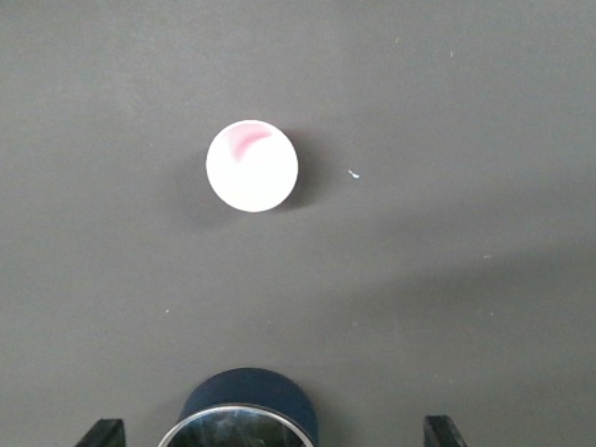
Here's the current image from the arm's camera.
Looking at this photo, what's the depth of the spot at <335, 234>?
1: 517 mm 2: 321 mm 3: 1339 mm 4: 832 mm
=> 1
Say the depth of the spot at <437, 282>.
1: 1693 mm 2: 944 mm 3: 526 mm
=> 3
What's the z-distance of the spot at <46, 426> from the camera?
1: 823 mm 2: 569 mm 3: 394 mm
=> 2
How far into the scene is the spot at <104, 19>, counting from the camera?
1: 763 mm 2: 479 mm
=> 2
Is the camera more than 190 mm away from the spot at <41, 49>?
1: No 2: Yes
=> 2
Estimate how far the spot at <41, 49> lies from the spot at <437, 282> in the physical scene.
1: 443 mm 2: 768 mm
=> 1
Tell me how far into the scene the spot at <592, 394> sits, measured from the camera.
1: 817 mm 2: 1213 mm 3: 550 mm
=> 3
